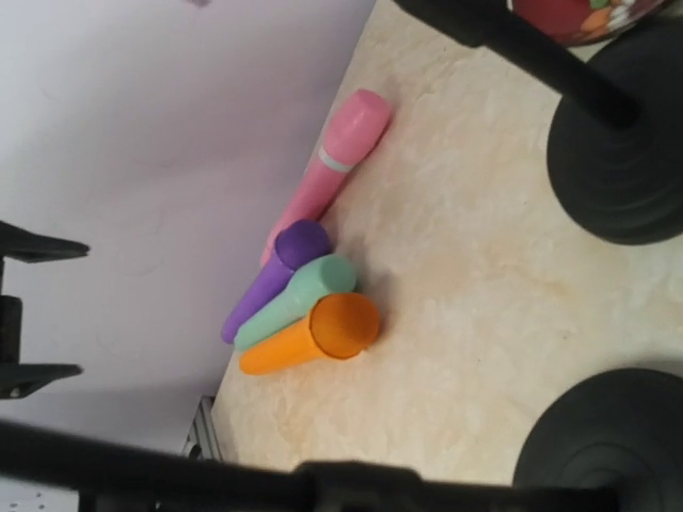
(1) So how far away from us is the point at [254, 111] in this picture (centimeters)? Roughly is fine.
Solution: Approx. 63 centimeters.
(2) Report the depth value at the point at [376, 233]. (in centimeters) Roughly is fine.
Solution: Approx. 44 centimeters.
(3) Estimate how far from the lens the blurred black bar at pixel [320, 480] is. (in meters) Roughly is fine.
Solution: Approx. 0.12 meters.
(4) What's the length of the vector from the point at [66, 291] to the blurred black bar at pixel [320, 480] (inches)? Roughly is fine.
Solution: Approx. 24 inches.
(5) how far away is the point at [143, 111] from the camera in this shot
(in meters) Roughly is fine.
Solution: Approx. 0.59 meters.
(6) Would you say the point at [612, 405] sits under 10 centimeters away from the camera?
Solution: No.
